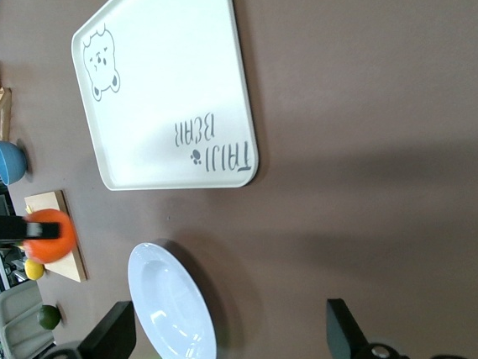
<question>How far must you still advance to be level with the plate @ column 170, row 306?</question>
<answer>35.4 centimetres</answer>
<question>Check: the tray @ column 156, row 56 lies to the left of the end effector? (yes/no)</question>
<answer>Yes</answer>
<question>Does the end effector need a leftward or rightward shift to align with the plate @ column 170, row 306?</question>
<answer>Left</answer>
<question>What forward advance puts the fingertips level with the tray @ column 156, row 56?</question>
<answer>27.8 centimetres</answer>
